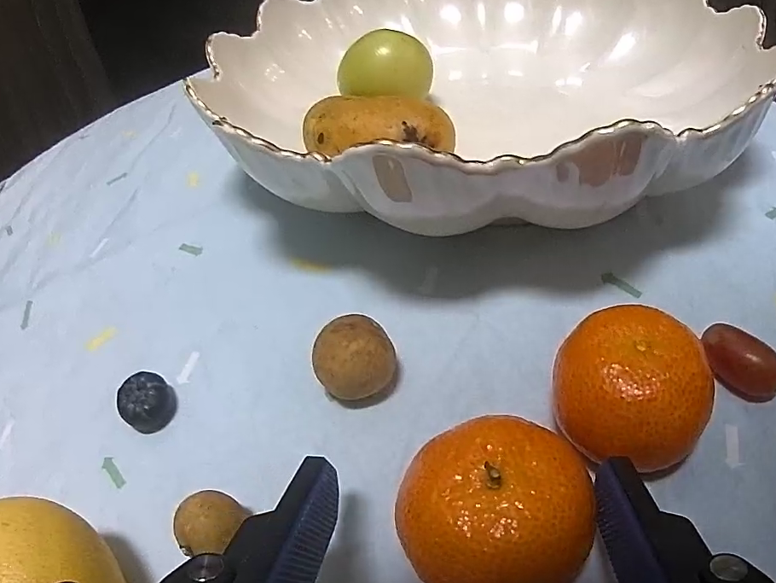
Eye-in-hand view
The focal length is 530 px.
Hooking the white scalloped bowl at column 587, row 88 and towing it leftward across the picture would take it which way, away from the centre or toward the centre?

toward the centre

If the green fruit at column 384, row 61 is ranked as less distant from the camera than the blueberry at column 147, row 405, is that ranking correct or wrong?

wrong

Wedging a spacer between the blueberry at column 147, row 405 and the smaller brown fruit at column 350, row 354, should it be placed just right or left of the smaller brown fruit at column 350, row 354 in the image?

left

